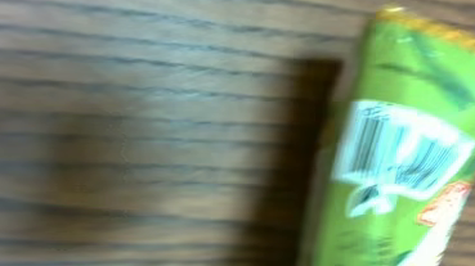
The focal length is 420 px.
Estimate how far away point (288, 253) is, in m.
0.148
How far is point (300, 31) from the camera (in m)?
0.144
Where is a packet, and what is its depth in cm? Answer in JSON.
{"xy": [420, 97], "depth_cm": 10.1}
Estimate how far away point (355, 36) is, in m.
0.153
